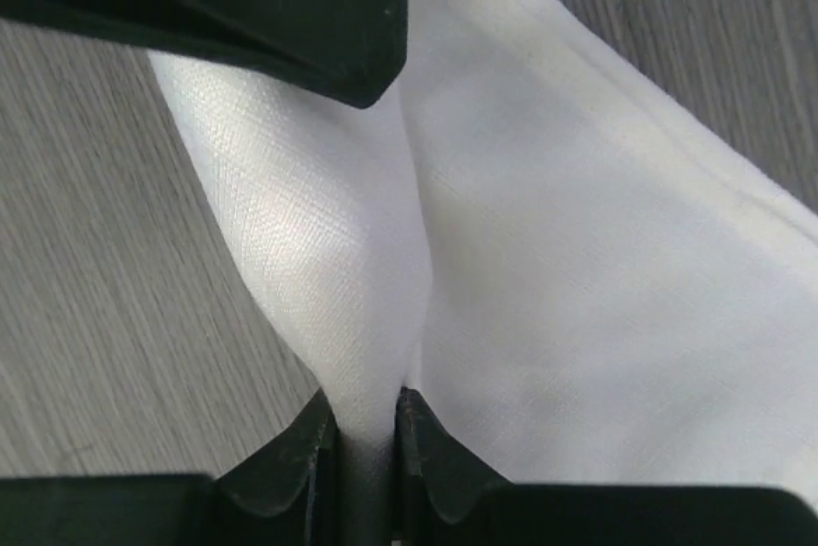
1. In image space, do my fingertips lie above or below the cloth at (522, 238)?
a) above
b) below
b
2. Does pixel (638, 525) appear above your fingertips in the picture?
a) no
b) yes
a
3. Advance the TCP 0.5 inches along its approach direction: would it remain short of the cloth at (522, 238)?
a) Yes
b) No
a
